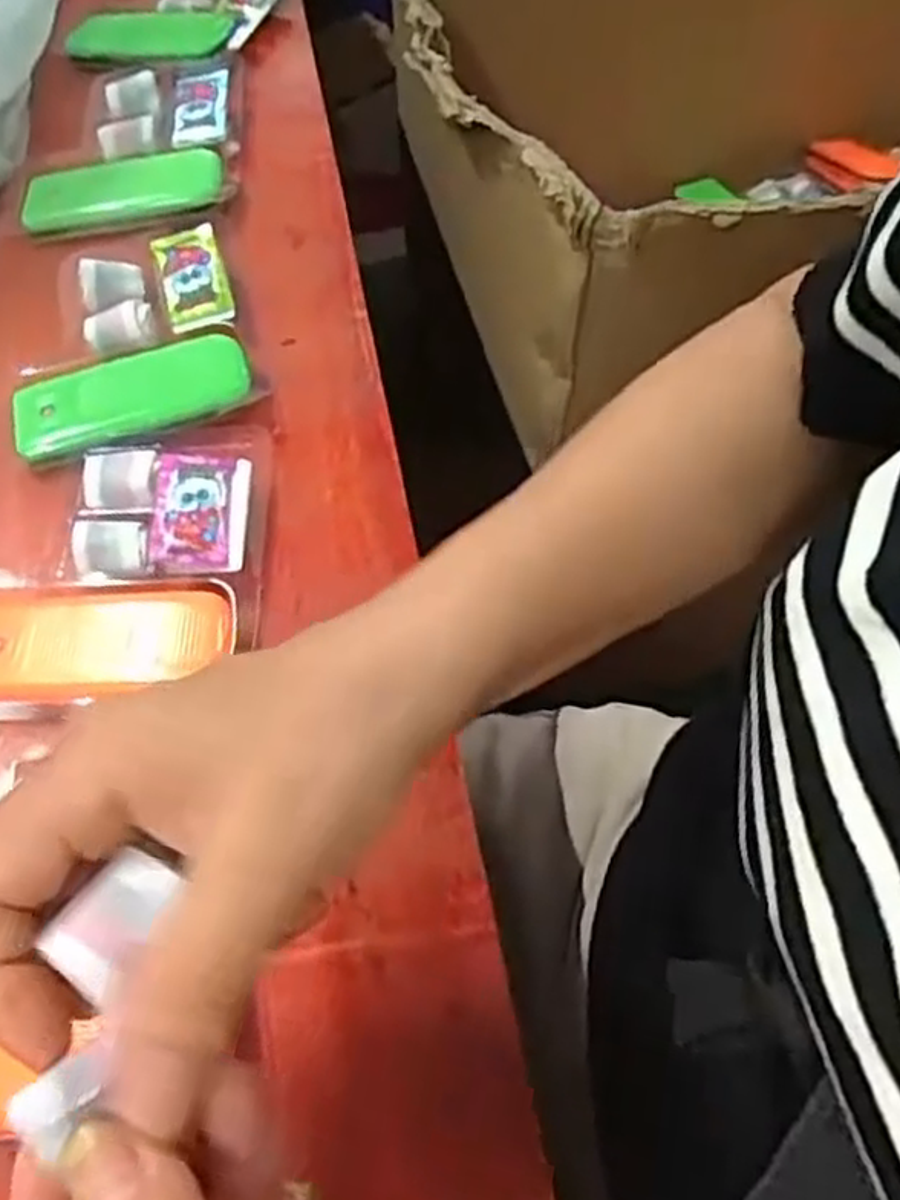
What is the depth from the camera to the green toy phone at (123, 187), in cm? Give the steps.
Edges: (20, 211), (227, 180)
Actual span parallel to the image plane ≈ 10.9 cm
Span in pixels = √((227 - 20)² + (211 - 180)²) = 209 px
Focal length ≈ 1000 px
Distance from the camera = focal length · actual span / span in pixels = 1000 · 10.9 / 209 = 52.2 cm
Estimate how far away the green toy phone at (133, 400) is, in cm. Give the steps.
Edges: (11, 432), (252, 368)
Actual span parallel to the image plane ≈ 11.0 cm
Span in pixels = √((252 - 11)² + (432 - 368)²) = 249 px
Distance from the camera = focal length · actual span / span in pixels = 1000 · 11.0 / 249 = 44.2 cm
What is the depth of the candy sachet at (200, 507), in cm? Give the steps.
Edges: (200, 453), (200, 577)
Actual span parallel to the image plane ≈ 4.9 cm
Span in pixels = 577 - 453 = 124 px
Distance from the camera = focal length · actual span / span in pixels = 1000 · 4.9 / 124 = 39.5 cm
